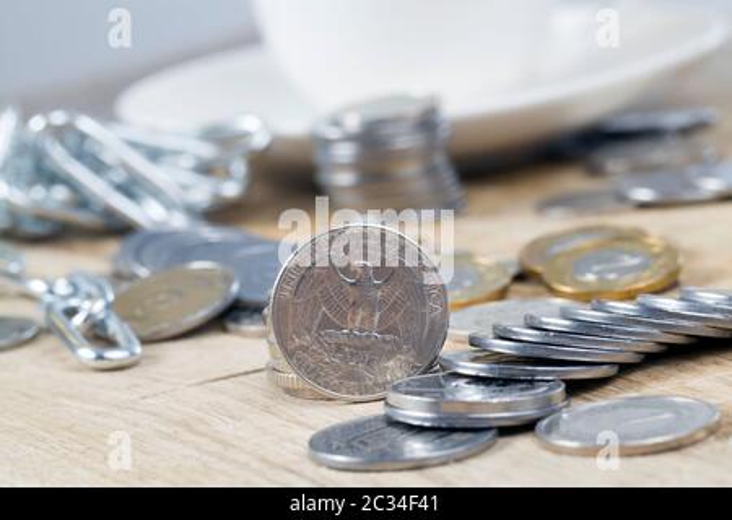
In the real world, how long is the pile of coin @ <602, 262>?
1.0 in
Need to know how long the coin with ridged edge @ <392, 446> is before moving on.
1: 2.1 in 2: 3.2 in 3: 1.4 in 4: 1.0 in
4
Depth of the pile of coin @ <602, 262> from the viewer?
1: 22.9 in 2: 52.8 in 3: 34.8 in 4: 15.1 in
4
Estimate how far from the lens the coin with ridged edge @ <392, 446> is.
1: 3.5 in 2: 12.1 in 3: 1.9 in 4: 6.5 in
2
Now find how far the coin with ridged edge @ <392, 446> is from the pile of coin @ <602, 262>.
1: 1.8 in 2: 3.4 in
2
